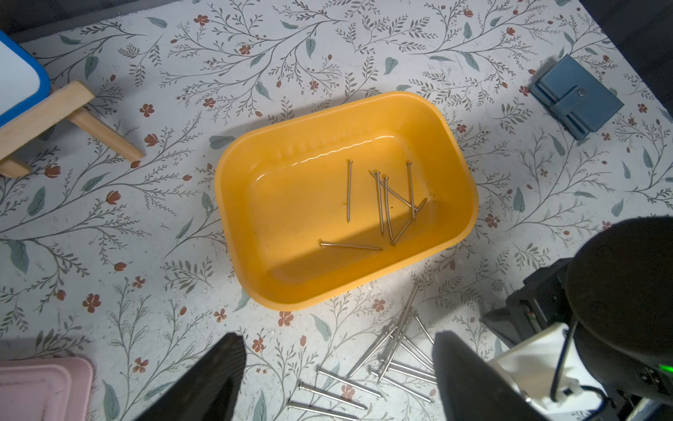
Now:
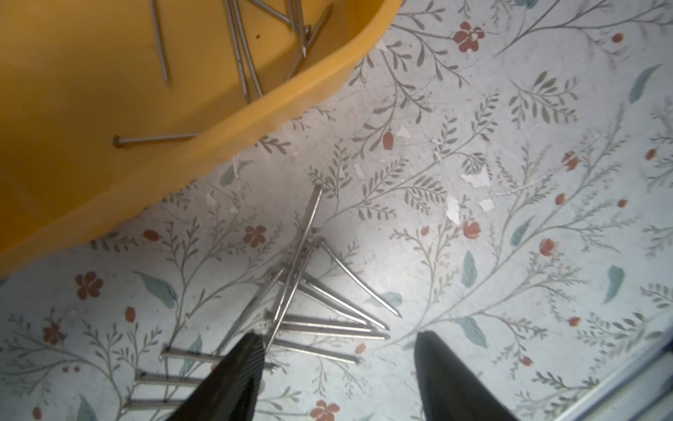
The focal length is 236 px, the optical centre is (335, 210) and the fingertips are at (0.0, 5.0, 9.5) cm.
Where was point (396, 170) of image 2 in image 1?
[456, 281]
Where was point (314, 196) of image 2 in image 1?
[414, 288]
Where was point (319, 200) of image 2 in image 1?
[415, 291]
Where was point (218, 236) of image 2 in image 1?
[359, 302]
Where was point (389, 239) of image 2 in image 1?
[452, 321]
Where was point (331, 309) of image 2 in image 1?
[418, 360]
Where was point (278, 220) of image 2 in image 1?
[392, 298]
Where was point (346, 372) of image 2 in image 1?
[423, 409]
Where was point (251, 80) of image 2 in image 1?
[386, 226]
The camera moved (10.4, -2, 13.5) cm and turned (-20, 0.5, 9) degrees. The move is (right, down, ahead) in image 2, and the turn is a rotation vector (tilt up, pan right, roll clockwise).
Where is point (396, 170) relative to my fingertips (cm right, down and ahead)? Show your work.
Match in image 1: (456, 281)
Lens distortion: small
Corrected for the turn = (456, 281) rotated by (20, -0.5, -9) degrees = (453, 178)
Shift in x = 453 − 396 = 57 px
Pixels from centre = 453 − 335 = 118 px
Depth = (focal length × move right − pixels from centre × move ahead) ÷ shift = (236 × 10.4 − 118 × 13.5) ÷ 57 = (2454.4 − 1593) ÷ 57 = 861.4 ÷ 57 = 15.1 cm
Right of the camera ≈ 3.9 cm
Down from the camera ≈ -2.4 cm
From the fingertips = (right, down, depth) − fingertips = (3.9, -2.4, 15.1) − (0.0, 5.0, 9.5) = (3.9, -7.4, 5.6) cm
Between the fingers? no
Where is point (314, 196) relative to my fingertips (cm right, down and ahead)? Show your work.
Match in image 1: (414, 288)
Lens distortion: small
Corrected for the turn = (414, 288) rotated by (20, -0.5, -9) degrees = (413, 191)
Shift in x = 413 − 314 = 99 px
Pixels from centre = 413 − 335 = 78 px
Depth = (focal length × move right − pixels from centre × move ahead) ÷ shift = (236 × 10.4 − 78 × 13.5) ÷ 99 = (2454.4 − 1053) ÷ 99 = 1401.4 ÷ 99 = 14.2 cm
Right of the camera = (x − centre x) × depth ÷ focal length = (314 − 335) × 14.2 ÷ 236 = -1.3 cm
Down from the camera = (y − centre y) × depth ÷ focal length = (196 − 210) × 14.2 ÷ 236 = -0.8 cm
From the fingertips = (right, down, depth) − fingertips = (-1.3, -0.8, 14.2) − (0.0, 5.0, 9.5) = (-1.3, -5.8, 4.7) cm
Between the fingers? no
